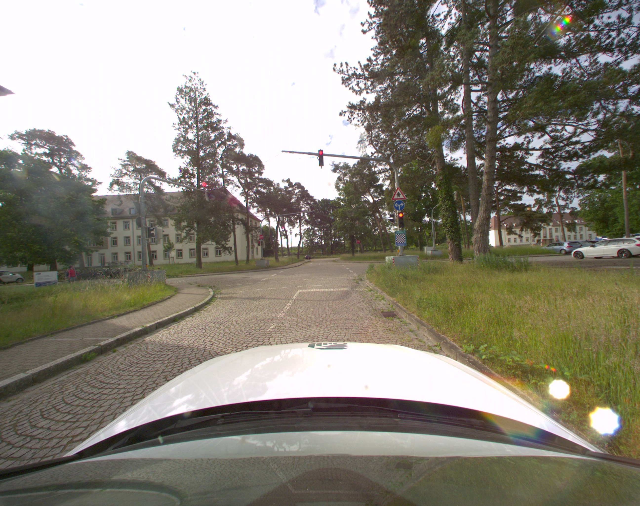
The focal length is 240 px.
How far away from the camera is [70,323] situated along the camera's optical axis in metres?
5.60

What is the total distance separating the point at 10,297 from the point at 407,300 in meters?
20.4

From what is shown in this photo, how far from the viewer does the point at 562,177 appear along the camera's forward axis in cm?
1298

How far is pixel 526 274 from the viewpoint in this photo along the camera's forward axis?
781 centimetres

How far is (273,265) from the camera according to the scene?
3217cm

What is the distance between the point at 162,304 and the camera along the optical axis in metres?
8.50

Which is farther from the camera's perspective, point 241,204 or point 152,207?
point 152,207

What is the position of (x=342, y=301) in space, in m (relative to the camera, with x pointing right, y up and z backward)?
(0.56, -1.54, -7.47)

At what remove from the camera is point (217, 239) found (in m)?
25.1

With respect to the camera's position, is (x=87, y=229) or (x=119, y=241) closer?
(x=87, y=229)

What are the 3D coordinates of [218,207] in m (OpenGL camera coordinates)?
(-12.16, 4.97, -27.44)

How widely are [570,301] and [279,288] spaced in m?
9.73

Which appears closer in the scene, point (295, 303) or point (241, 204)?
point (295, 303)

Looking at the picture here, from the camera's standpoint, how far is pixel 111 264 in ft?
177

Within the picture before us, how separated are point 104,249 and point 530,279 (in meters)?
72.8

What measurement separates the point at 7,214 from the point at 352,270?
31.1 metres

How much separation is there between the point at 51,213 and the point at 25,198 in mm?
4158

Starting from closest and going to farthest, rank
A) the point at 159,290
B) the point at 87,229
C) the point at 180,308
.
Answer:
the point at 180,308, the point at 159,290, the point at 87,229

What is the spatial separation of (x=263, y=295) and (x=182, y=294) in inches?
179

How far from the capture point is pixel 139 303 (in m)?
8.05

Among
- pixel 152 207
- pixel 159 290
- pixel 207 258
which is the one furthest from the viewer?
pixel 207 258

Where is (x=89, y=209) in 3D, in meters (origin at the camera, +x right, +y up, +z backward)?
(-24.95, 4.37, -25.44)

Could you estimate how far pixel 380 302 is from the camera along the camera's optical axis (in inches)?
296
